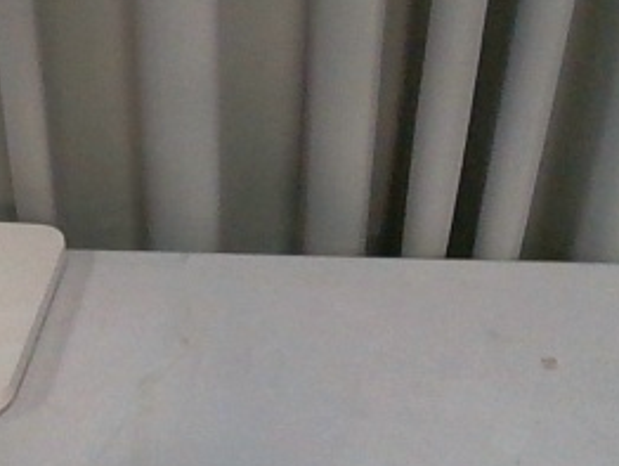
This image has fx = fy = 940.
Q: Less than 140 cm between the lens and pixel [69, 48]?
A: Yes
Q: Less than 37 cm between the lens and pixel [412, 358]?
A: No
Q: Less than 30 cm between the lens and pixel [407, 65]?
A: No
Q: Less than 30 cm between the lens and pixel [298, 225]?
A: No
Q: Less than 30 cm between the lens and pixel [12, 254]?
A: No
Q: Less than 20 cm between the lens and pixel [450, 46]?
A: No
